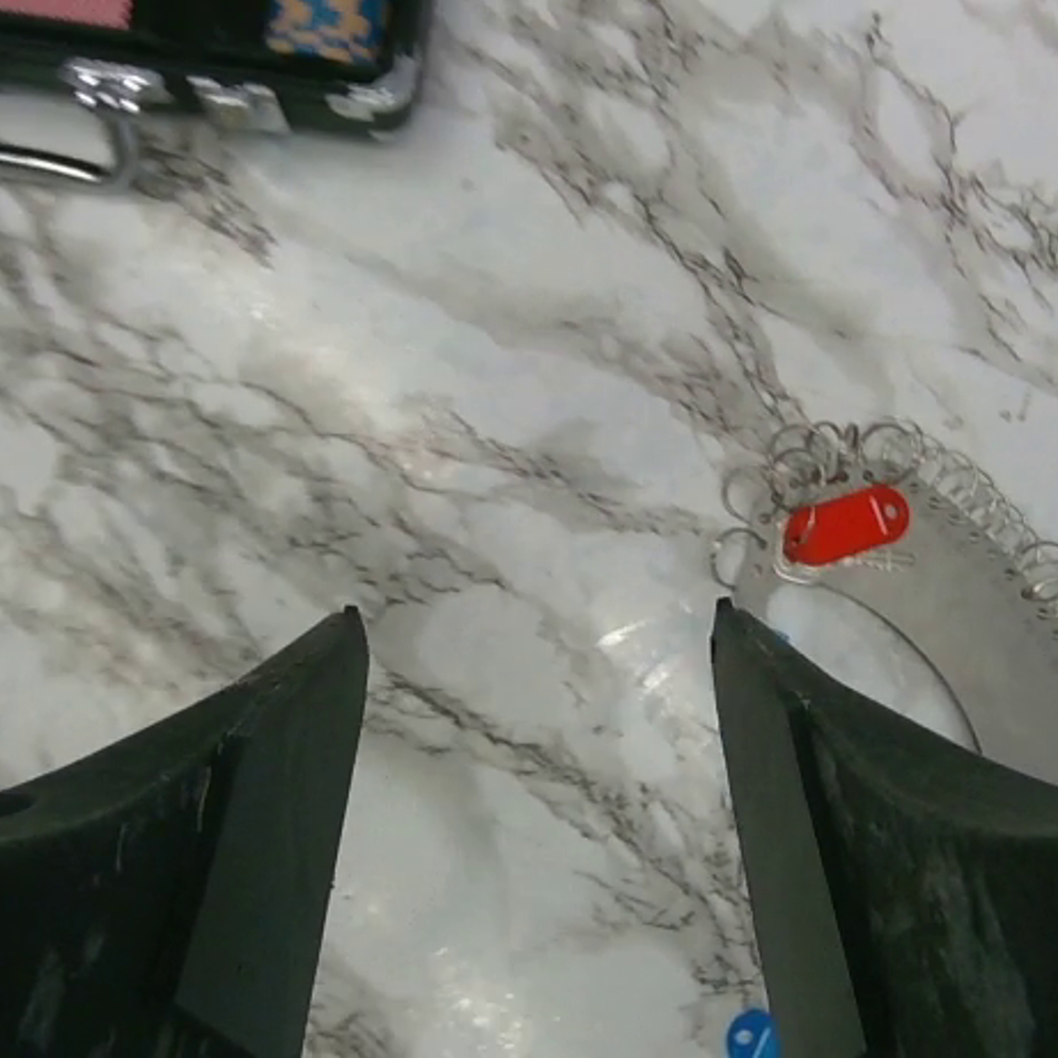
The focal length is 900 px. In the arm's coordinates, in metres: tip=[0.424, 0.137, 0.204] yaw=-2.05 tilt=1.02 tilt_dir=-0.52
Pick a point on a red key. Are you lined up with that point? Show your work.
Red key: pixel (841, 529)
Where the gripper would land if lowered vertically: (531, 638)
Gap right in the image ≈ 0.116 m
Gap up in the image ≈ 0.039 m
Image right, in the arm's axes = (cos(yaw), sin(yaw)) = (cos(-2.05), sin(-2.05)) = (-0.461, -0.887)
Image up, in the arm's axes = (-sin(yaw), cos(yaw)) = (0.887, -0.461)
Move = gap right × image right + gap up × image up = 0.116 × (-0.461, -0.887) + 0.039 × (0.887, -0.461) = (-0.019, -0.121) m
New position = tip + move = (0.424, 0.137) + (-0.019, -0.121) = (0.405, 0.016) m
Length of the move = √((-0.019)² + (-0.121)²) = 0.122 m
Lined up (within 0.02 m)? 0.122 ≥ 0.02, so no
